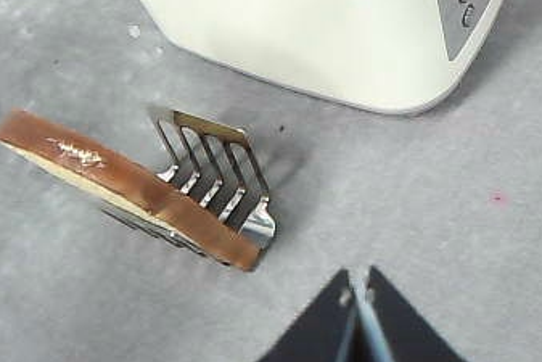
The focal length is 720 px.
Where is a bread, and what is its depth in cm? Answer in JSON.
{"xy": [76, 158], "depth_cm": 33.4}
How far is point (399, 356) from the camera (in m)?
0.095
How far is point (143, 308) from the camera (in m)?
0.452
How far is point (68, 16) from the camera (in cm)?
61.0
